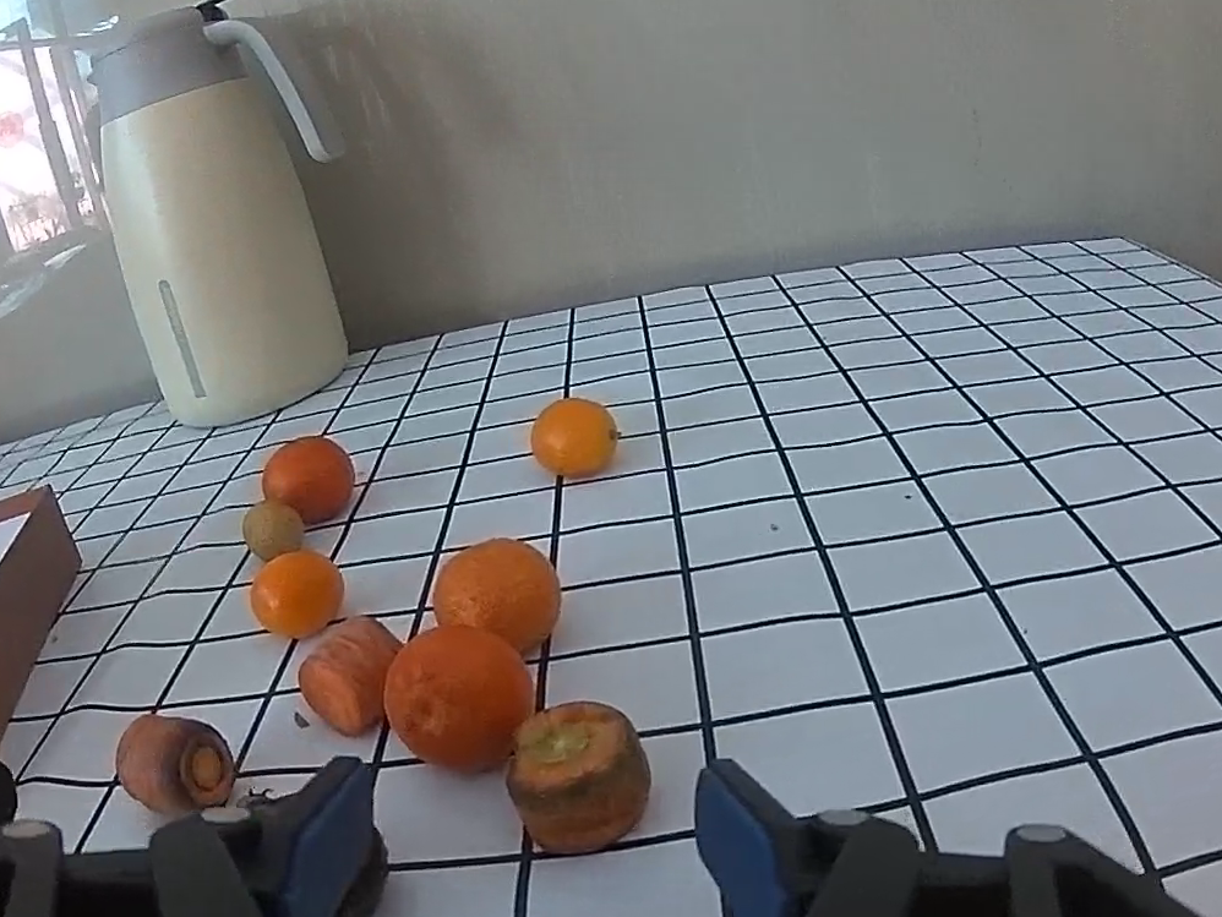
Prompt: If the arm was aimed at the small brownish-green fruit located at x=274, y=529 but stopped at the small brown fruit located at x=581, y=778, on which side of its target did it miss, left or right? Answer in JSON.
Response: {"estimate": "right"}

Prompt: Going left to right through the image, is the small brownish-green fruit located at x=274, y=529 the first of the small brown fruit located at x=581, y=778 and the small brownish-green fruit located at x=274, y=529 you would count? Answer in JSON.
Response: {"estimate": "yes"}

